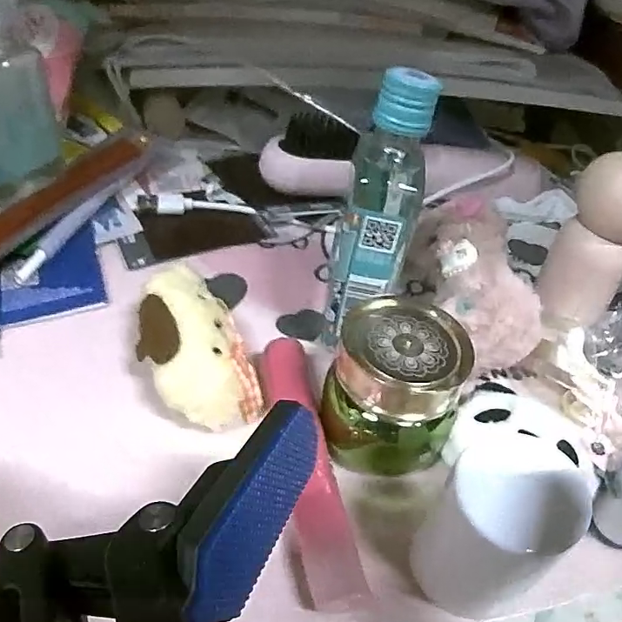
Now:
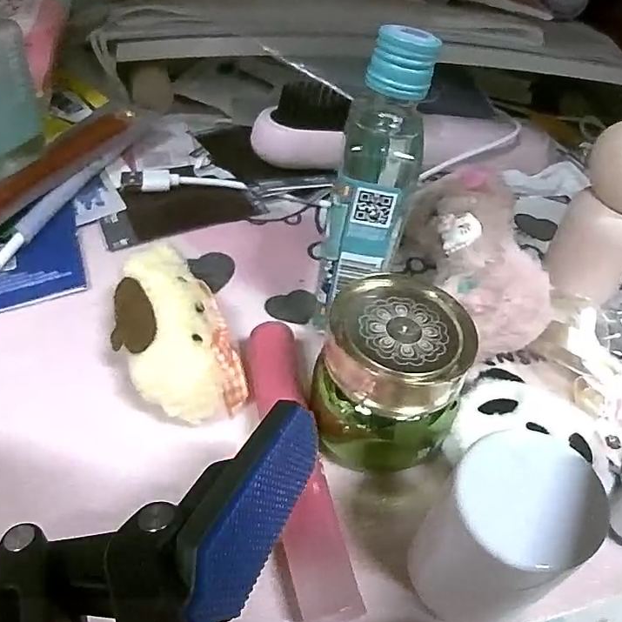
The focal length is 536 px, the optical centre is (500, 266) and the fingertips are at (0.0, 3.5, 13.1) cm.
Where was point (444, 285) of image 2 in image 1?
[444, 306]
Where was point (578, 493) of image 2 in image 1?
[566, 493]
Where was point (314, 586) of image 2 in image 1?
[325, 576]
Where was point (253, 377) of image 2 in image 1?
[268, 388]
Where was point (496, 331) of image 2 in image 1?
[490, 349]
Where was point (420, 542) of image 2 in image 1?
[421, 539]
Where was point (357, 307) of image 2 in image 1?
[366, 324]
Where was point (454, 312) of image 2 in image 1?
[453, 330]
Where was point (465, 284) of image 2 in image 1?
[462, 305]
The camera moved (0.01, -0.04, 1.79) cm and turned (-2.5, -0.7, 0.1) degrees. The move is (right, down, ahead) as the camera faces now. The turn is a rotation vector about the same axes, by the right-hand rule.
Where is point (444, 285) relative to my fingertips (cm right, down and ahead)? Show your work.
In image 1: (444, 306)
Lens distortion: small
With the camera's turn undone = (444, 306) rotated by (2.5, 0.7, -0.1) degrees = (451, 283)
Shift in x = 451 - 444 = 7 px, too small to triangulate
Depth by eye ≈ 20.4 cm
Right of the camera = (x - centre x) · depth / focal length = (444 - 500) · 20.4 / 536 = -2.1 cm
Down from the camera = (y - centre y) · depth / focal length = (285 - 266) · 20.4 / 536 = 0.7 cm
Offset = (right, down, depth) - fingertips = (-2.1, 0.7, 20.4) - (0.0, 3.5, 13.1) = (-2.1, -2.8, 7.3) cm
Between the fingers? no
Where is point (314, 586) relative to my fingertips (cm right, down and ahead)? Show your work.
In image 1: (325, 576)
Lens distortion: too large to triangulate
Depth by eye ≈ 11.5 cm
Right of the camera ≈ -4.8 cm
Down from the camera ≈ 8.3 cm
Offset = (right, down, depth) - fingertips = (-4.8, 8.3, 11.5) - (0.0, 3.5, 13.1) = (-4.8, 4.8, -1.6) cm
Between the fingers? no
